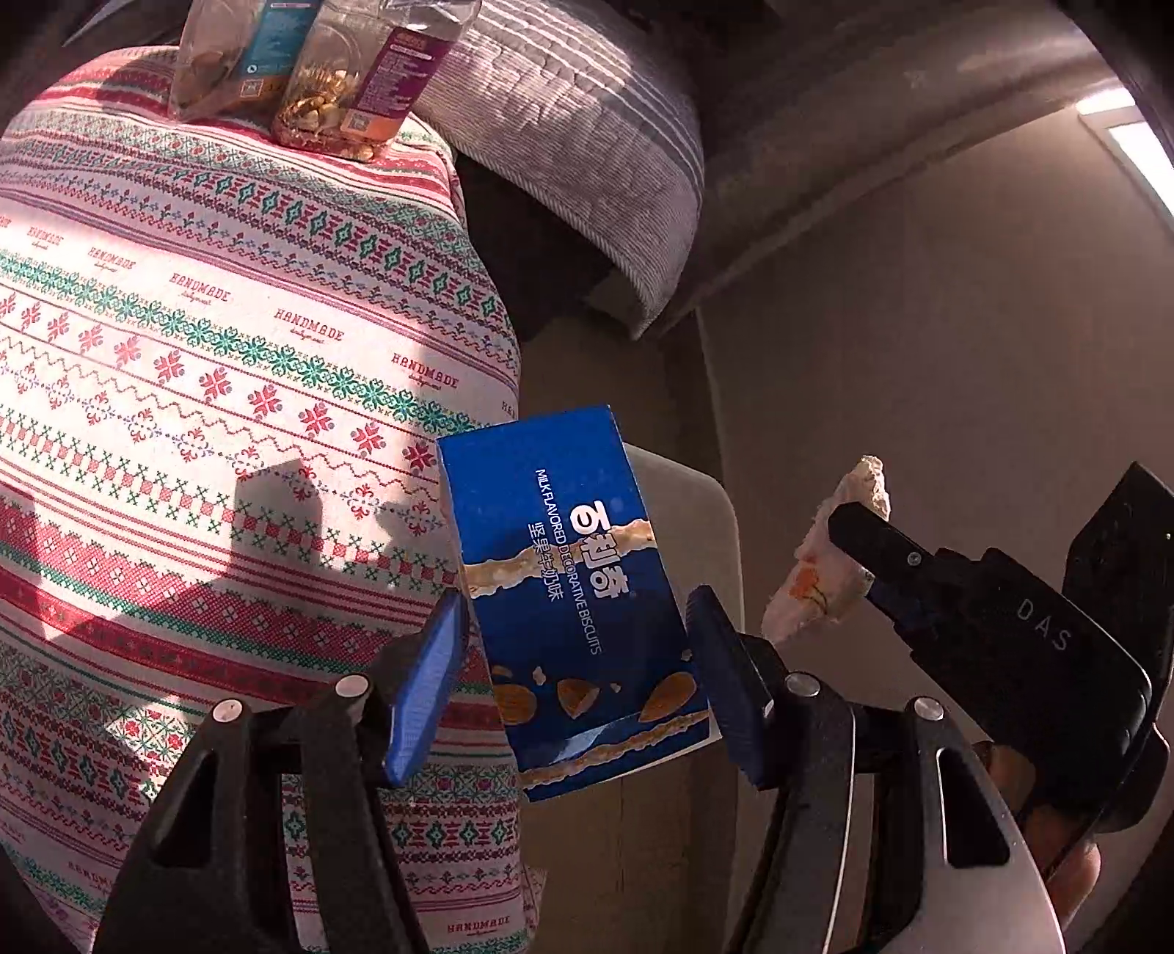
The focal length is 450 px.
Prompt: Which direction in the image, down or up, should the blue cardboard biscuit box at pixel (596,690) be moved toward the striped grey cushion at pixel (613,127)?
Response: Up

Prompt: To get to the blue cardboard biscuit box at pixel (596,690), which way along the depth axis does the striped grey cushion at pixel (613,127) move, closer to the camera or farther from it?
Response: Closer

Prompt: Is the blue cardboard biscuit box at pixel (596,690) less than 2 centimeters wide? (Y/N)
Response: N

